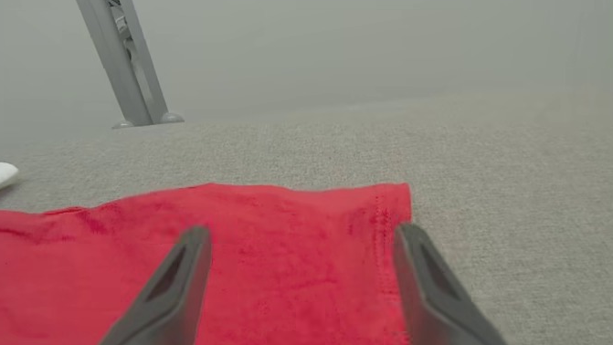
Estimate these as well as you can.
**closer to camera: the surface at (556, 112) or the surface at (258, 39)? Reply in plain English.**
the surface at (556, 112)

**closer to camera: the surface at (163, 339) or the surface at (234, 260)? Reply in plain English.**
the surface at (163, 339)

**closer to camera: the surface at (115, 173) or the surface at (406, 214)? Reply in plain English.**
the surface at (406, 214)

